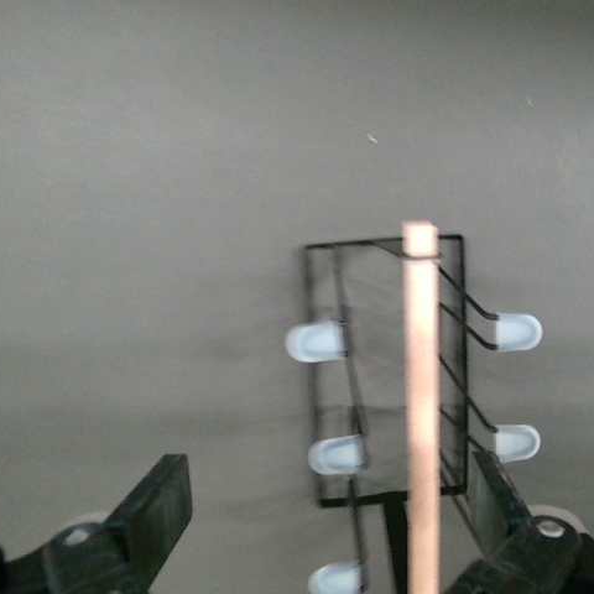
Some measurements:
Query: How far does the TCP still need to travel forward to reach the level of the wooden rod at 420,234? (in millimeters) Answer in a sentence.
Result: Only counting the approach direction, the wooden rod at 420,234 is forward of the fingertip plane by 46 mm.
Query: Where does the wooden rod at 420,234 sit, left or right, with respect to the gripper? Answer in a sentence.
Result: To reach the wooden rod at 420,234, the hand has to go right.
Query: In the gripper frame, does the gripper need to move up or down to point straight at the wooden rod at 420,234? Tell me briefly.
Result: It's up.
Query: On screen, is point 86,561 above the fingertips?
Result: No.
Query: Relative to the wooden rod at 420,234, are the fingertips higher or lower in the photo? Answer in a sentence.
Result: In the photo, the fingertips appear lower than the wooden rod at 420,234.
